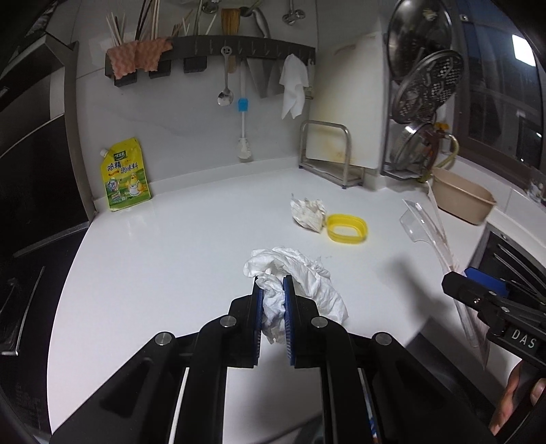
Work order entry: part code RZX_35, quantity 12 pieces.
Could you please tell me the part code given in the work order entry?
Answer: The part code is RZX_35.
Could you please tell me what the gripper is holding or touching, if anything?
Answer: The gripper appears to be holding a crumpled white tissue or piece of paper between its fingers.
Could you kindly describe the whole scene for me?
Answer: This is a kitchen with a white countertop, where a black gripper reaches toward a crumpled white piece of paper, with another crumpled piece and a yellow ring-shaped item further back. A yellow-green pouch leans against the wall at the left, and utensils and cloths hang from a rack above. On the right are metal strainers or lids, a tan basin, a window and part of a second gripper with a hand near it.
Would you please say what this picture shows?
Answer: The picture shows a black gripper at a white kitchen counter, with crumpled white paper at its fingertips and utensils hanging on the wall behind.
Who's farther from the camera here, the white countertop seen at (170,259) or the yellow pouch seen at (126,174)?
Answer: the yellow pouch
